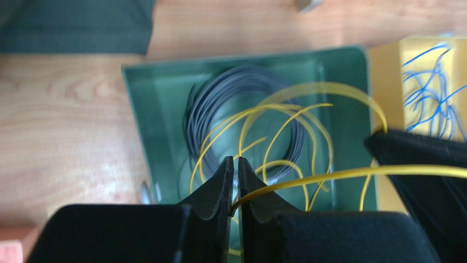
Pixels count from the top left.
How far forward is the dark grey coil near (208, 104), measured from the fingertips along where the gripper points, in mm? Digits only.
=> 75
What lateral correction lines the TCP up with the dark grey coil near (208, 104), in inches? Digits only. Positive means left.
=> 1.0
